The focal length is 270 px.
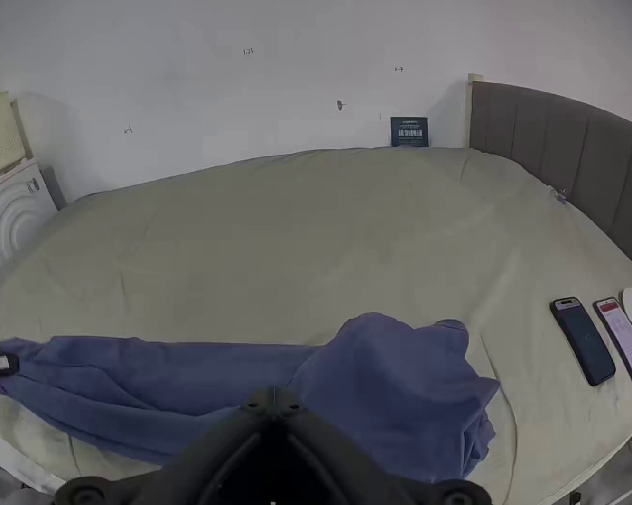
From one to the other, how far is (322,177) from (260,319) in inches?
21.30

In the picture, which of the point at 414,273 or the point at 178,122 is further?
the point at 178,122

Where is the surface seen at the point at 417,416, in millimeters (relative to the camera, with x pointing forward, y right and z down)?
(178, 84, 126)

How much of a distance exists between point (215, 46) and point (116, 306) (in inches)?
42.12

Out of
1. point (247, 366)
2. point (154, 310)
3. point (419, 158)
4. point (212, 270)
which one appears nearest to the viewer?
point (247, 366)

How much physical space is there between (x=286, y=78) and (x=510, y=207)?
3.055ft

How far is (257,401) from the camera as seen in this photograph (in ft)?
0.27

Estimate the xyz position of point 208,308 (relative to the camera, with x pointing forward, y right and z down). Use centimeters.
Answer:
(35.7, -15.2, 7.9)

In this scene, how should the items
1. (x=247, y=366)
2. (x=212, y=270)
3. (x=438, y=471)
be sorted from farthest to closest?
(x=212, y=270) > (x=247, y=366) > (x=438, y=471)

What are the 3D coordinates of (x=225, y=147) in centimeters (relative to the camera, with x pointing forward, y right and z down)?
(110.2, -39.1, -47.5)

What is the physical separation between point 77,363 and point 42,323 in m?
0.29

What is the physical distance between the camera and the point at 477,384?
6.89 inches

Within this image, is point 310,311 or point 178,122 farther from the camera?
point 178,122

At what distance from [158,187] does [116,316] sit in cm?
76.4

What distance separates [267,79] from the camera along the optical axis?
963 millimetres

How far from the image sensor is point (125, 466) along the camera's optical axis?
161mm

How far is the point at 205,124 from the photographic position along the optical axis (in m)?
1.04

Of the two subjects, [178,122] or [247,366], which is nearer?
[247,366]

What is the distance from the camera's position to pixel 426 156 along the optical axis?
2.967 ft

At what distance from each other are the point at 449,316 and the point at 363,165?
636mm

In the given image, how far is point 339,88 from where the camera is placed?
100.6cm

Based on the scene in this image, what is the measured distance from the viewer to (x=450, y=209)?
540mm

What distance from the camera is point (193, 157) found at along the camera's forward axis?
3.641 ft
